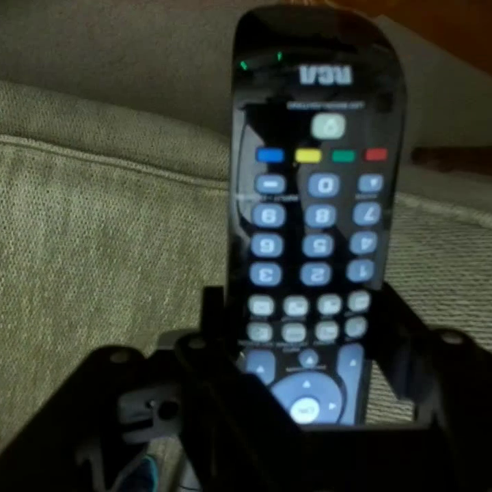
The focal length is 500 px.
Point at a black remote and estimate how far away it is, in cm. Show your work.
Location: (320, 89)
Edges: (228, 213), (391, 218)
Size in the image = √((391 - 228)² + (218 - 213)²) = 163 px
True size ≈ 4.7 cm
Depth = focal length · true size / size in the image = 500 · 4.7 / 163 = 14.4 cm
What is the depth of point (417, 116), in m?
0.857
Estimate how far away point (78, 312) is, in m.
0.397
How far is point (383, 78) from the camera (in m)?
0.133
